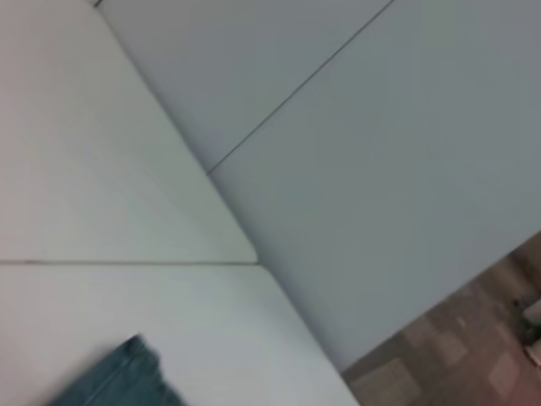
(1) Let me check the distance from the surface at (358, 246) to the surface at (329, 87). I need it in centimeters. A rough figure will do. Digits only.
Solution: 24
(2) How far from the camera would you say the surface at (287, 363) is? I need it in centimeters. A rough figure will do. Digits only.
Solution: 80
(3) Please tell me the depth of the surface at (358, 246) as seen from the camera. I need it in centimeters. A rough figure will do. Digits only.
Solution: 92
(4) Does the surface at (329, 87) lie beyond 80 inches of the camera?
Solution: No.
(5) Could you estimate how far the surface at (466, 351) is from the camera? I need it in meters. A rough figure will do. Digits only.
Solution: 4.16
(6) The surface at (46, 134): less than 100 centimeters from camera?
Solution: Yes.
